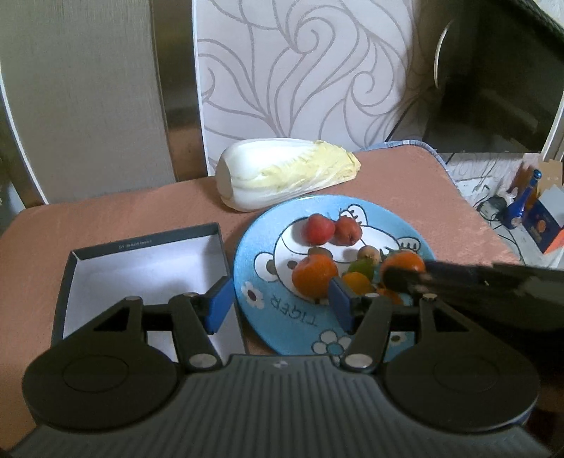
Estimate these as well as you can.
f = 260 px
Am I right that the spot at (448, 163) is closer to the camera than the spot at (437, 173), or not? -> No
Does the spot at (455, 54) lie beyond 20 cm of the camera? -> Yes
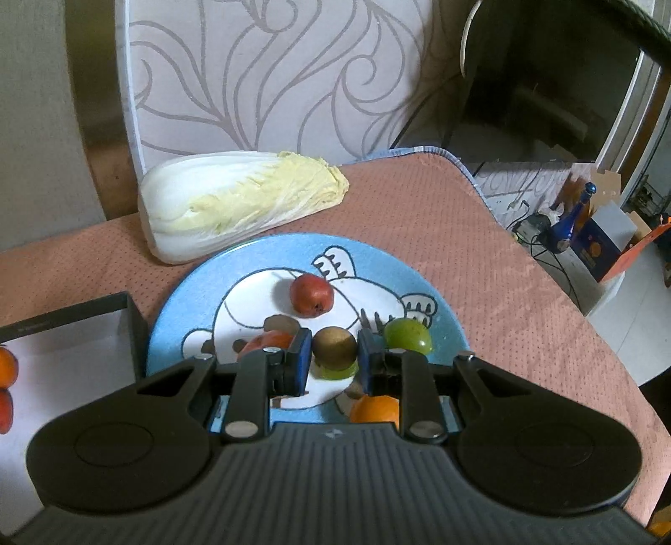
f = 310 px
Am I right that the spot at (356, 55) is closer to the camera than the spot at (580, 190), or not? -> Yes
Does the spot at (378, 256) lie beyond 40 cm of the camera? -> No
